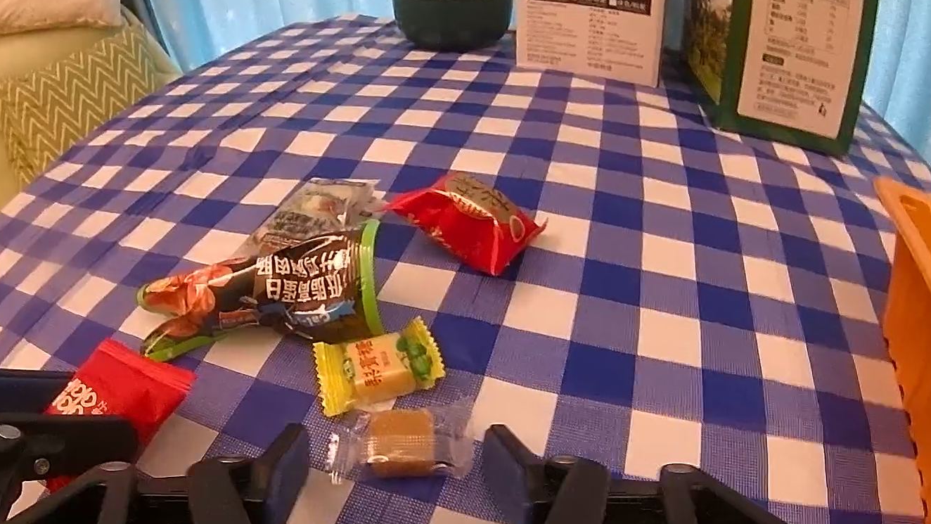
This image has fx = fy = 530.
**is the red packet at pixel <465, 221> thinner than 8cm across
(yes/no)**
yes

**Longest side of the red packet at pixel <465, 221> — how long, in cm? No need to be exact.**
5

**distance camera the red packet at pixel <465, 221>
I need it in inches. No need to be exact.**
9

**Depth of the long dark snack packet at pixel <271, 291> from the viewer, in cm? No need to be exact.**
20

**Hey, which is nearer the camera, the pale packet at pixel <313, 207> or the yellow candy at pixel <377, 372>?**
yellow candy

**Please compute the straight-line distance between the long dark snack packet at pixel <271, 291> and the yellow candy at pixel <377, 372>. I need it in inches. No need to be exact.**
2

